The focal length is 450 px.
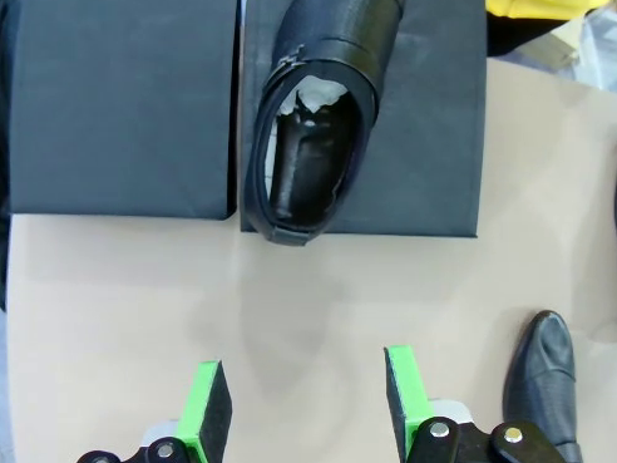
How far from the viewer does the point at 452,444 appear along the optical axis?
3.57 inches

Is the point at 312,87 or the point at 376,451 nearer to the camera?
the point at 312,87

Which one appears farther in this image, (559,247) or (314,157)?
(559,247)

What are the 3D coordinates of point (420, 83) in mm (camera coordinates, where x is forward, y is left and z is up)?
(372, -96, 128)

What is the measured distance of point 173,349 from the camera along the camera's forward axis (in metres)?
0.431

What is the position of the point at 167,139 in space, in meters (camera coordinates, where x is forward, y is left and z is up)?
(0.370, 0.119, 0.078)

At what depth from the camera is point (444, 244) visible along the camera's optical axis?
458mm

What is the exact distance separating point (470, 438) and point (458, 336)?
1.237 ft

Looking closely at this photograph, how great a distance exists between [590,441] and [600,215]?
0.283 metres

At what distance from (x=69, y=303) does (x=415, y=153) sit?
371 millimetres

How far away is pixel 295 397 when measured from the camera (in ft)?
1.430

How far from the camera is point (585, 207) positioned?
474 mm

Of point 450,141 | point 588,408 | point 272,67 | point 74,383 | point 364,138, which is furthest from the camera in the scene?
point 588,408

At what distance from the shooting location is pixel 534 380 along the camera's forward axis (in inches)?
16.21

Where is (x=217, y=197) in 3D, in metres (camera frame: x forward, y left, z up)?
(0.380, 0.077, 0.029)

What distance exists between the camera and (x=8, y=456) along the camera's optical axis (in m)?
1.219

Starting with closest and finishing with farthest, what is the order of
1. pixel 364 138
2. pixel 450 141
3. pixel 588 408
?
pixel 364 138 → pixel 450 141 → pixel 588 408

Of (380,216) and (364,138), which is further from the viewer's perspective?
(380,216)

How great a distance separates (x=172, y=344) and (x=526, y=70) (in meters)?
0.502

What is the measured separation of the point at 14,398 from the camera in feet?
1.351

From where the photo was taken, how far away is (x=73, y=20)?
1.131 ft

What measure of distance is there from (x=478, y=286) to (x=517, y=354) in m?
0.086

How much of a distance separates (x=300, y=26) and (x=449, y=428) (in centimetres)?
29.1
